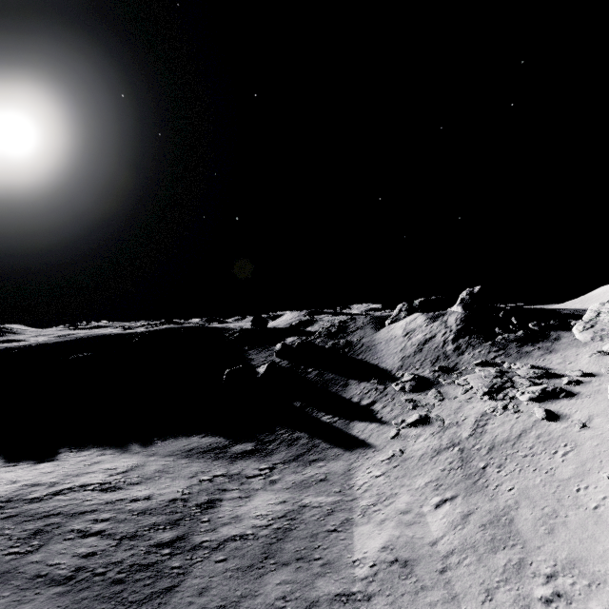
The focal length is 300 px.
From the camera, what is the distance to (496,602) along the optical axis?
10352 mm

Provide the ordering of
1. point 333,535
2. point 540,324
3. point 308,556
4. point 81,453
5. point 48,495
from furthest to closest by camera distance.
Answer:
point 540,324, point 81,453, point 48,495, point 333,535, point 308,556

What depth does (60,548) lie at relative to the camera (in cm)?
1333

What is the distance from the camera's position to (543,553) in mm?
11531

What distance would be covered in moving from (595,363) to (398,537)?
64.2 feet

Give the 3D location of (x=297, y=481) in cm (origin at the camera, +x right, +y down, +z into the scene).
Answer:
(-45, 1123, 1938)

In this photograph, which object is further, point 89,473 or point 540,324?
point 540,324

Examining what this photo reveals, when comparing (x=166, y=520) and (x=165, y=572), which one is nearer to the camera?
(x=165, y=572)

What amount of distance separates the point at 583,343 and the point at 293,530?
2737 cm

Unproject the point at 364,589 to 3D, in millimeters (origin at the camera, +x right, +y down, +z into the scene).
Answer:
(2305, 10873, 11617)

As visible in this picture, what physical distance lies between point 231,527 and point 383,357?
23.9m

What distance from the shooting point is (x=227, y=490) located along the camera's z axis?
18.5 meters

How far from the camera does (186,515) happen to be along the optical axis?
1595 cm

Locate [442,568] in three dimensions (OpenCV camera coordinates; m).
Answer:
(5.48, 10.51, 12.12)

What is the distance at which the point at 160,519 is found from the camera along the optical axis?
15539mm

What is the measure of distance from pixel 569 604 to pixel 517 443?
30.3 ft

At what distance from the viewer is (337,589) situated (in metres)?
11.6

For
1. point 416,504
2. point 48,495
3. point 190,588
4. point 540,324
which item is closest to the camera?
point 190,588

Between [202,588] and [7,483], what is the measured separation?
53.8 ft

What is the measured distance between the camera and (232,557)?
1310 cm

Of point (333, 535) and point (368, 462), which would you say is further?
point (368, 462)

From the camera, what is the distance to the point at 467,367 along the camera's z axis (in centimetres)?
2764

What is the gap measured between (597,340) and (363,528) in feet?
82.1
